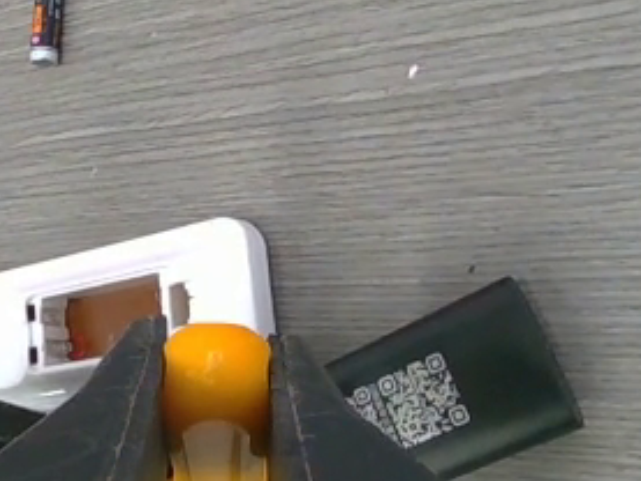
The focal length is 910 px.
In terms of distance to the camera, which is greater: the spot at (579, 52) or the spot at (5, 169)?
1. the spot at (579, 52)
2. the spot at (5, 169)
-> 2
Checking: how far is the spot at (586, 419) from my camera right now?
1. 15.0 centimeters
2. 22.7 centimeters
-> 2
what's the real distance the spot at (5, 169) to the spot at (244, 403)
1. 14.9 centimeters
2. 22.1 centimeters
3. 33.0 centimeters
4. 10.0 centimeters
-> 2
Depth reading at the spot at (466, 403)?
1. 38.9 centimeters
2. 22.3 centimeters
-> 2
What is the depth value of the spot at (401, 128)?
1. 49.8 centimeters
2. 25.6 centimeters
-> 2
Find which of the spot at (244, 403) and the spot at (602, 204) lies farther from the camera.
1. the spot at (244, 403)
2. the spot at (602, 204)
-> 2
